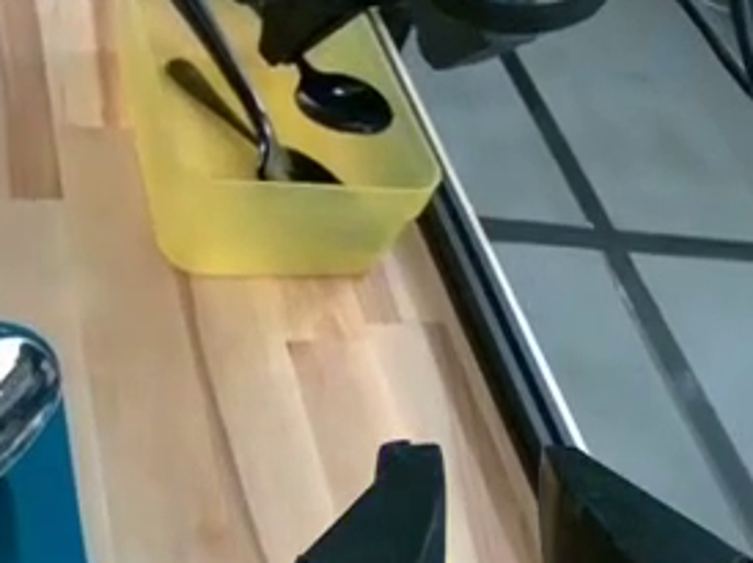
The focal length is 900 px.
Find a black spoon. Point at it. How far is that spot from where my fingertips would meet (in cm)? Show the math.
Where the fingertips would meet: at (512, 495), depth ≈ 10.9 cm
Black spoon: at (342, 100), depth ≈ 43.8 cm
Ahead = object depth - fingertip depth = 43.8 - 10.9 = 32.9 cm
Right of the fingertips ≈ -5.2 cm
Down from the fingertips ≈ -13.7 cm
Distance = sqrt(ahead^2 + right^2 + down^2) = sqrt(32.9^2 + (-5.2)^2 + (-13.7)^2) = 36.0 cm
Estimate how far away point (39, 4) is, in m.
0.49
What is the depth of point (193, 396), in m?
0.37
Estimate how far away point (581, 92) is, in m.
2.48
